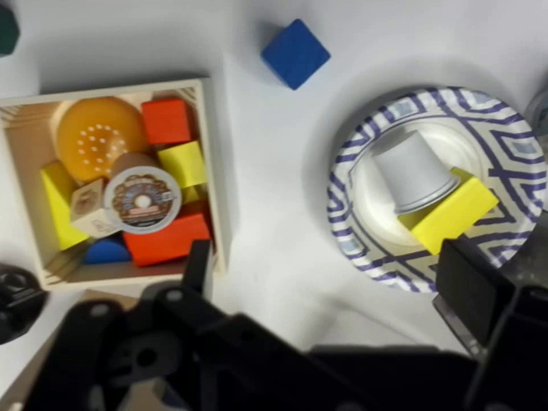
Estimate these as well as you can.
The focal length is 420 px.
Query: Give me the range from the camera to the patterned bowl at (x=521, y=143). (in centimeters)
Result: 28.6 cm
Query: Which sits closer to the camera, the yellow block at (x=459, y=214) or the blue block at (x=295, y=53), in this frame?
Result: The blue block
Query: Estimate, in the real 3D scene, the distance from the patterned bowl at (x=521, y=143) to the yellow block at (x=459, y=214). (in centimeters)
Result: 6.2 cm
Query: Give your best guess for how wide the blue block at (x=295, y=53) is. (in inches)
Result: 1.2 in
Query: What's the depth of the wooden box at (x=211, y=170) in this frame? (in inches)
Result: 10.6 in
